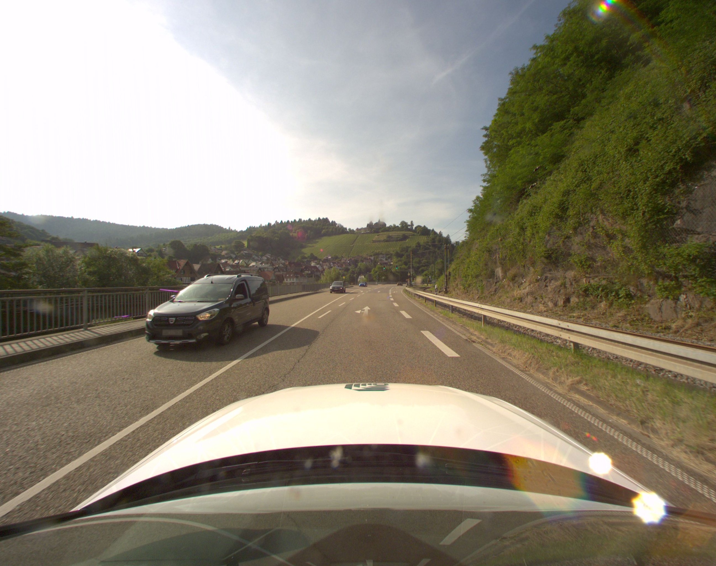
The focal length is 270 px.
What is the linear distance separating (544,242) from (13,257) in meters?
46.7

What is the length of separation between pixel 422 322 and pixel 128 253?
2557 inches

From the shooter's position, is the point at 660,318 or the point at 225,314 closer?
the point at 225,314

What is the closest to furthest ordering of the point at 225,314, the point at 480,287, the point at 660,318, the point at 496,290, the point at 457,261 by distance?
the point at 225,314, the point at 660,318, the point at 496,290, the point at 480,287, the point at 457,261

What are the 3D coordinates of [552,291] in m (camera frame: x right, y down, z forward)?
(10.84, 0.57, 15.34)

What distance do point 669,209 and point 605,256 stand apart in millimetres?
3626

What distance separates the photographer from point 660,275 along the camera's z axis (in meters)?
10.2

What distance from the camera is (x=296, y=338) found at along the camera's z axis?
750 centimetres

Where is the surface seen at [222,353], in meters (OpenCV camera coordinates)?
(-3.08, 1.57, 5.88)

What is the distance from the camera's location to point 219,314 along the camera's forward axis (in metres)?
7.15

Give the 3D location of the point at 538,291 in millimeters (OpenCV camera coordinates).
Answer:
(10931, 635, 16721)

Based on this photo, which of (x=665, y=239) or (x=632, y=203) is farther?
(x=632, y=203)

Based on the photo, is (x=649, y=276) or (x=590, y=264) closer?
(x=649, y=276)

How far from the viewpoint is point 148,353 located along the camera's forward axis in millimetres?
5940

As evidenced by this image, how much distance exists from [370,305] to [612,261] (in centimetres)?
1260

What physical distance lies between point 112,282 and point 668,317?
70098 millimetres

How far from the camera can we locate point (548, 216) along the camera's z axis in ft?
54.6

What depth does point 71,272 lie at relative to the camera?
46.4m

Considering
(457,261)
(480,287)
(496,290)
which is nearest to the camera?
(496,290)

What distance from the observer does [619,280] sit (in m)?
11.4

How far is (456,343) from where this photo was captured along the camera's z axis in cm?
675

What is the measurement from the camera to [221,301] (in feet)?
24.8

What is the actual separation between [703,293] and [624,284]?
12.3ft
